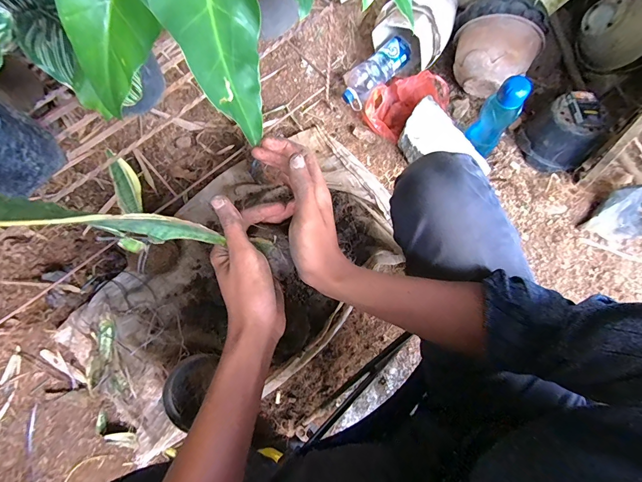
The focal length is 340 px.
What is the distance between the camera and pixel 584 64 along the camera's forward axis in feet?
3.079

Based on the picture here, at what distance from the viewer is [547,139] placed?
0.798m

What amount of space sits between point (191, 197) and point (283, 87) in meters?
0.442

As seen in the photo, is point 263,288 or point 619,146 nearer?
point 263,288

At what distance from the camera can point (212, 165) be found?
0.921 meters

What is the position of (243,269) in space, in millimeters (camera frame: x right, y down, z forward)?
(-66, 24, 288)

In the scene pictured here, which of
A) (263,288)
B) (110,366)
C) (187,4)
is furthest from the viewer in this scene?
(110,366)

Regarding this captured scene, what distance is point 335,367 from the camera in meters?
0.764

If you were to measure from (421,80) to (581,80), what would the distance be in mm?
456

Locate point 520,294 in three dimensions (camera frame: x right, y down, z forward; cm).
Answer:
(19.7, 5.3, 33.4)

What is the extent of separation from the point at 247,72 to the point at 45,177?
465 millimetres

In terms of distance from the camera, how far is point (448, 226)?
379 mm

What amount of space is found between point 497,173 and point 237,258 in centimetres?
80.8

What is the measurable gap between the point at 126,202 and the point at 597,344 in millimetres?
876

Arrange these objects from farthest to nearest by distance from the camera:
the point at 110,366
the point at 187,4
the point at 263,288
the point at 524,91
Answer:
the point at 110,366, the point at 524,91, the point at 187,4, the point at 263,288

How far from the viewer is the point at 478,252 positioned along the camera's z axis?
1.255ft

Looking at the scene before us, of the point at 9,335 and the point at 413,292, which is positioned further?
the point at 9,335

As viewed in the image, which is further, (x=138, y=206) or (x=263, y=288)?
(x=138, y=206)

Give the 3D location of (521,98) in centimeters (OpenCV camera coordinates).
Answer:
(41.0, -29.1, 69.1)

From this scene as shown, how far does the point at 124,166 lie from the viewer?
2.636ft

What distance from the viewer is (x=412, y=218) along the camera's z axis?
400mm

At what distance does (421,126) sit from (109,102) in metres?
0.688

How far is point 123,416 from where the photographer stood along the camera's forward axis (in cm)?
73.4
